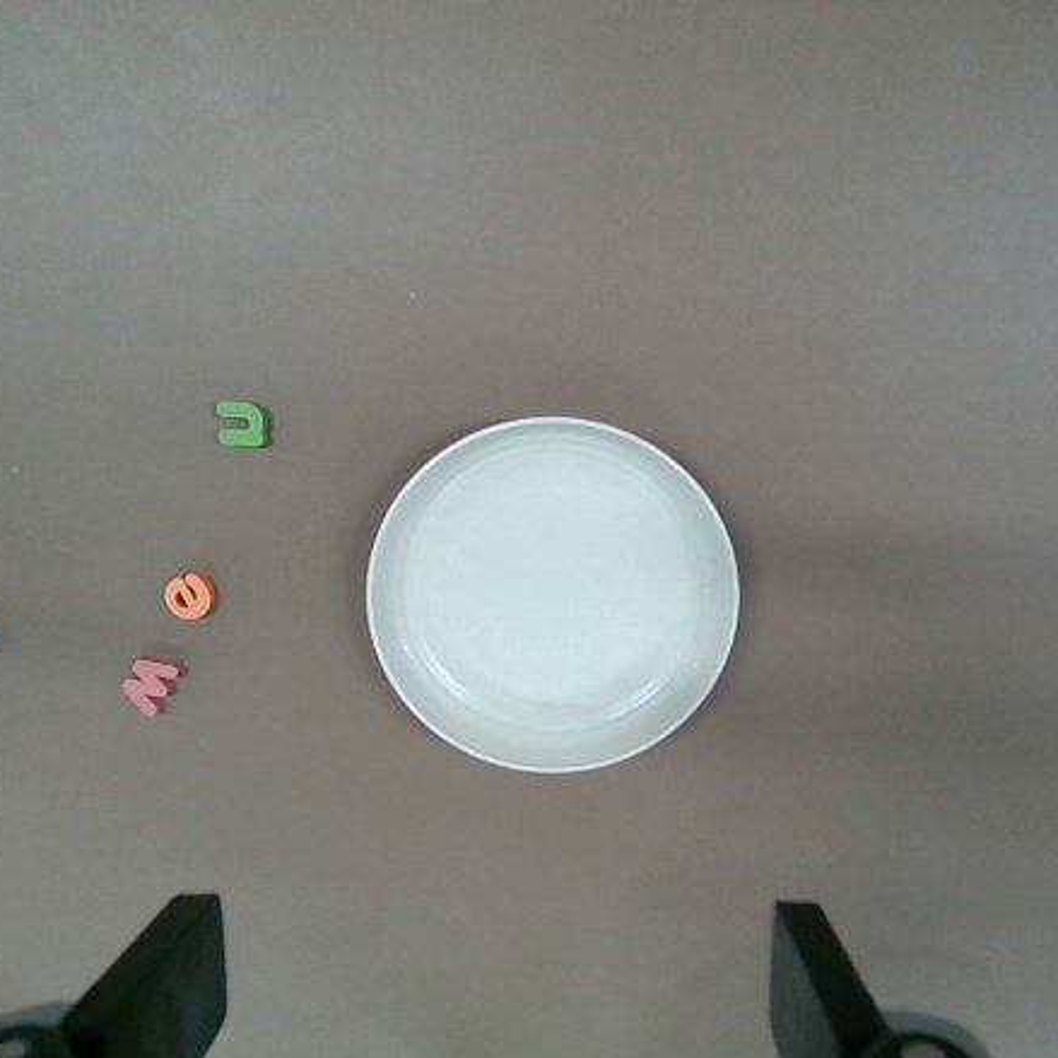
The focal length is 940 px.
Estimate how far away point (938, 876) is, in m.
0.571
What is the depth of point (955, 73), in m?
0.447
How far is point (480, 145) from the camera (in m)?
0.457
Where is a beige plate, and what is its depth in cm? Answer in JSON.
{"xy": [555, 596], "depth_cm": 51.6}
